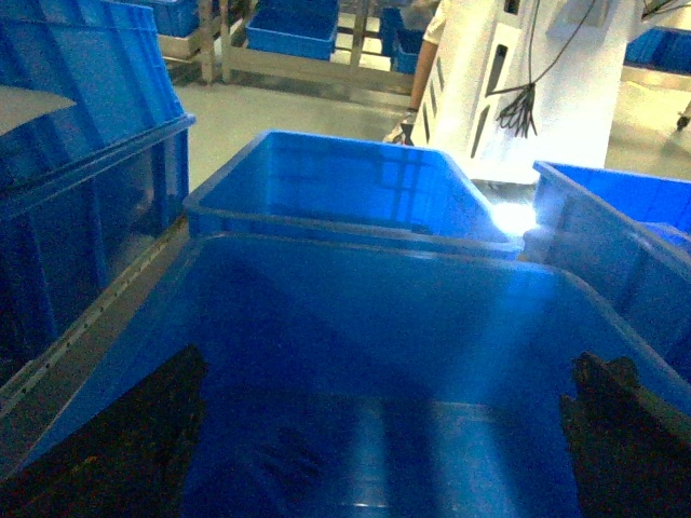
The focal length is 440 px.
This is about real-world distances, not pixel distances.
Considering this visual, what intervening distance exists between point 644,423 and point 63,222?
51.1cm

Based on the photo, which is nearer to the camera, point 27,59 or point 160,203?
point 27,59

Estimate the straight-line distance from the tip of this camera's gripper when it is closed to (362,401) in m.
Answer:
0.346

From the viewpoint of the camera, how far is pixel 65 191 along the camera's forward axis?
43.7 centimetres

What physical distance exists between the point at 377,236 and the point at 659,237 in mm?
334

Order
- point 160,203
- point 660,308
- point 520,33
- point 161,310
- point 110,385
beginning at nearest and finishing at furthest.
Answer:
point 110,385
point 161,310
point 660,308
point 160,203
point 520,33

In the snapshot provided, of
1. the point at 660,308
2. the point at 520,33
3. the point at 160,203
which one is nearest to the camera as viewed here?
the point at 660,308

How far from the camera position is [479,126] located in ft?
3.861

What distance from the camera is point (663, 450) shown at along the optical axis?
2.91 inches

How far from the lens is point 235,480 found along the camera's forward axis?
33.8 cm

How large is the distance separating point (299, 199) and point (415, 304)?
47.0cm

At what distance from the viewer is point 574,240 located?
2.153 feet

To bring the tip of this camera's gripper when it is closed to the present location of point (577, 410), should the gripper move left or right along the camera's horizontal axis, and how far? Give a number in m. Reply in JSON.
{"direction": "right", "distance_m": 0.040}

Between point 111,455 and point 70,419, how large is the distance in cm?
11.6

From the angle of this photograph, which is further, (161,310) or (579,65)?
(579,65)

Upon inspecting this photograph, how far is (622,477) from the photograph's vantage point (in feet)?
0.273

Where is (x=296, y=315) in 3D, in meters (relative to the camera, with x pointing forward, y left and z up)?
(0.393, 0.053, -0.042)

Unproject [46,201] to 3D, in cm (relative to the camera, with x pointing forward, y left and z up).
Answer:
(41.0, 29.3, 6.4)

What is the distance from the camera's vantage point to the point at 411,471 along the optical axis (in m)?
0.372

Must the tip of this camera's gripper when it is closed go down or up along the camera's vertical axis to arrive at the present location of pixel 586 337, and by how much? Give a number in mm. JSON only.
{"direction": "down", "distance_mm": 30}

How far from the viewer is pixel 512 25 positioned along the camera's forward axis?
41.61 inches

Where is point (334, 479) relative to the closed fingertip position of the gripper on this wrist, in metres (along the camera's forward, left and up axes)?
(0.254, 0.026, -0.150)

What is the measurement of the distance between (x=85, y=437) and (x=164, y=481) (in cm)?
1.5

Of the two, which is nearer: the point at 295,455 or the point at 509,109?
the point at 295,455

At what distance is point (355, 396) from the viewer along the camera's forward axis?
433 millimetres

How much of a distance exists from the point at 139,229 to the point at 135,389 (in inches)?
24.00

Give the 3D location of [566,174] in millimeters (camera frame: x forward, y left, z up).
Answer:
(792, -384, 174)
